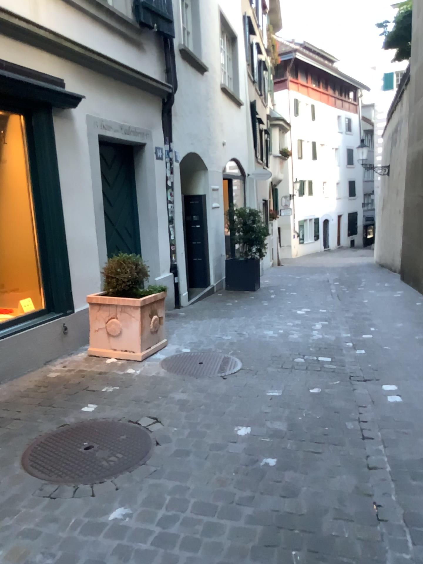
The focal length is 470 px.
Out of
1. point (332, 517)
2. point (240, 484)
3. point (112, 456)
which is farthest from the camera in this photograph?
point (112, 456)

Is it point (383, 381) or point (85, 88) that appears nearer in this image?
point (383, 381)

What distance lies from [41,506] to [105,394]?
1.34m

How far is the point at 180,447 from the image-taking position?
8.38 ft

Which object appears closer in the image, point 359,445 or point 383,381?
point 359,445

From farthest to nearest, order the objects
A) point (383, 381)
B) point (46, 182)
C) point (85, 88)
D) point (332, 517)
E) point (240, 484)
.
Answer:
point (85, 88)
point (46, 182)
point (383, 381)
point (240, 484)
point (332, 517)

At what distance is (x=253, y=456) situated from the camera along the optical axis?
244cm

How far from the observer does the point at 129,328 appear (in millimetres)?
4125

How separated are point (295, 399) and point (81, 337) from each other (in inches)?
88.0

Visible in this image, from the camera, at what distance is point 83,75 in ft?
14.8

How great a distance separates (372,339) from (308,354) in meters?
0.94

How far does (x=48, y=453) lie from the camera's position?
2518 mm

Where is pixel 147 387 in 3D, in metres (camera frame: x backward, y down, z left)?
(-3.50, 0.84, 0.47)

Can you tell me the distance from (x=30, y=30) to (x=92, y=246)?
1994 millimetres

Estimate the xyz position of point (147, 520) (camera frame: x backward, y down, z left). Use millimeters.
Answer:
(-1931, 1011, 261)

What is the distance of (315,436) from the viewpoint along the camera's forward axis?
8.71 feet

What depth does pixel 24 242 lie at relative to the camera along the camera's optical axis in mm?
4500

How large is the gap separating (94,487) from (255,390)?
1.51 metres

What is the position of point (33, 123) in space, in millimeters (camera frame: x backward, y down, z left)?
(-3982, -1302, 1516)

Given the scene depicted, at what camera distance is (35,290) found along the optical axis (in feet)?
15.2

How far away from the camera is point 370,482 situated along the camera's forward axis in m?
2.18

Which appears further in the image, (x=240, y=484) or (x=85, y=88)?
(x=85, y=88)

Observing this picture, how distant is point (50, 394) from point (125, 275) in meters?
1.27
